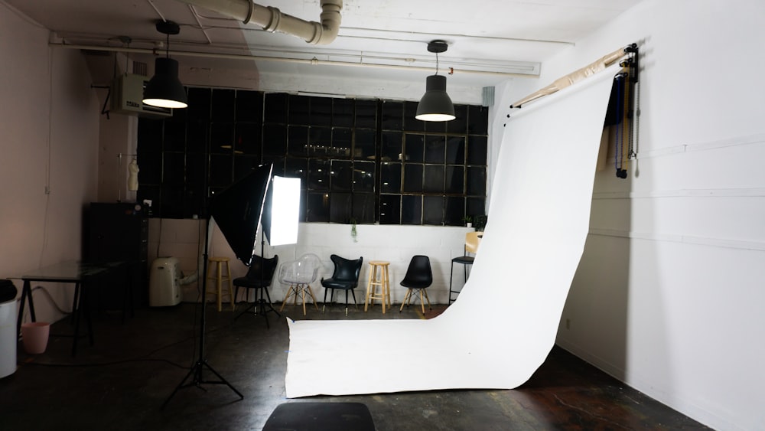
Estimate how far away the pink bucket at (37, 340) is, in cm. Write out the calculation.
Edges: (35, 322), (35, 354)
Actual span ≈ 28.0 cm
Apparent span = 354 - 322 = 32 px
Focal length ≈ 450 px
Depth = focal length * actual span / apparent span = 450 * 28.0 / 32 = 393.8 cm
